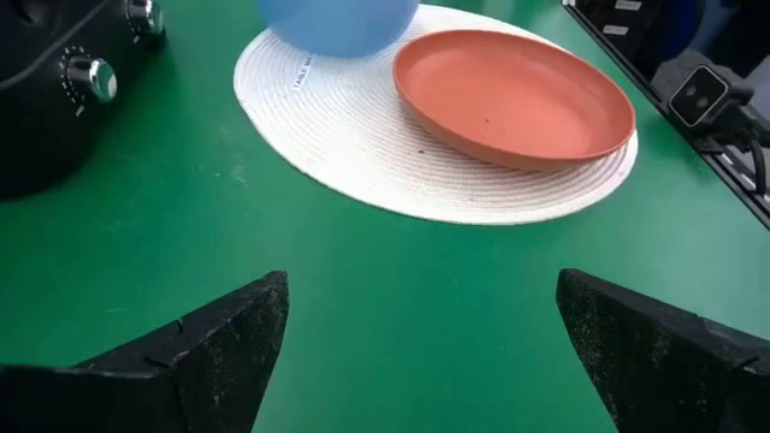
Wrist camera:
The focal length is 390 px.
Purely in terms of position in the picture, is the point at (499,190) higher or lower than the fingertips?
The point at (499,190) is higher in the picture.
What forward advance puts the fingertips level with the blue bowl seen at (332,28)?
Something like 284 millimeters.
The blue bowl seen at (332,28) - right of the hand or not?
no
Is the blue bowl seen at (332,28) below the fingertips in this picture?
No.
